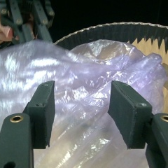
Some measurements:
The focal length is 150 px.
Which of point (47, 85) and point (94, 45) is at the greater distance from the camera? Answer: point (94, 45)
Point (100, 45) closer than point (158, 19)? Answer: yes
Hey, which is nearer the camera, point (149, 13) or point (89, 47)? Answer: point (89, 47)
